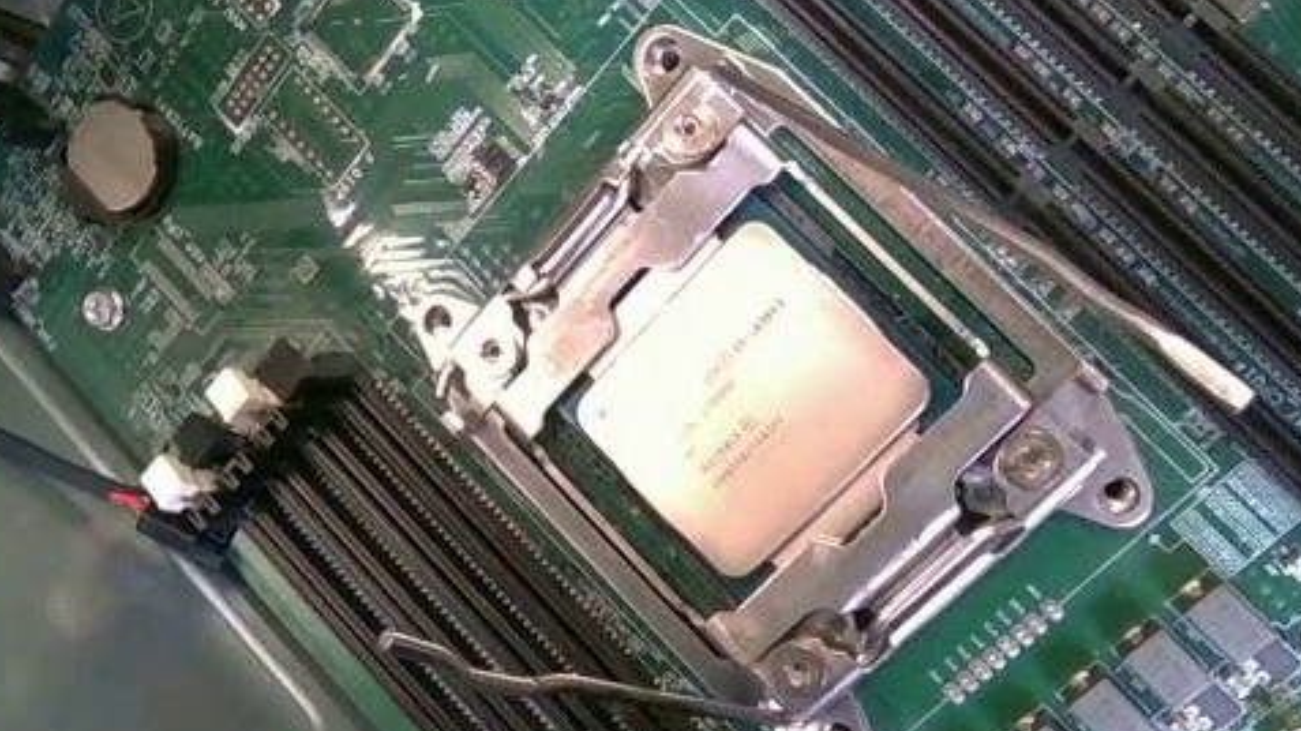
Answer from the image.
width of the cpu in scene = 4 cm
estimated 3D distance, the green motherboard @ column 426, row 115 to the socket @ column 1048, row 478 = 11 cm
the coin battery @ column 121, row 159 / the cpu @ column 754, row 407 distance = 12 cm
